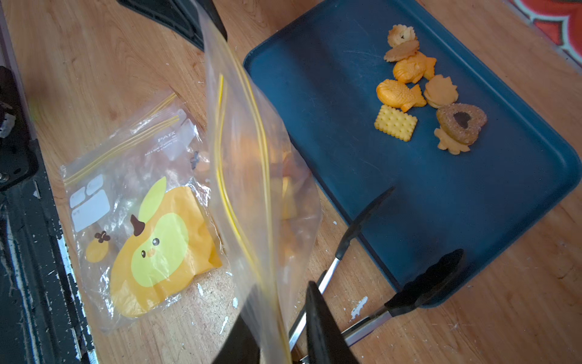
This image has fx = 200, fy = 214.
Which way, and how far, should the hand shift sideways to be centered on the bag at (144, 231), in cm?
left: 16 centimeters

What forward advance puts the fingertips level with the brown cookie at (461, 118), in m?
0.19 meters

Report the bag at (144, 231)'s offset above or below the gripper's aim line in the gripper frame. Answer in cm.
down: 7 centimeters

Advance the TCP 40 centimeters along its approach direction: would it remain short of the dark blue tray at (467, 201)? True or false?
false

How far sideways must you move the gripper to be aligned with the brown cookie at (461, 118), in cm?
right: 21 centimeters

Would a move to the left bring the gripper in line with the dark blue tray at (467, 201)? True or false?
false

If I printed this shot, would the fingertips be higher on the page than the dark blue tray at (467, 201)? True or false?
false

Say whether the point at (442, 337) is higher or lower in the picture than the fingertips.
lower

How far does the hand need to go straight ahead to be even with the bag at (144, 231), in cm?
12 centimeters

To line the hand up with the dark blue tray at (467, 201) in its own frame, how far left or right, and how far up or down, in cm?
right: 22 centimeters and down: 5 centimeters

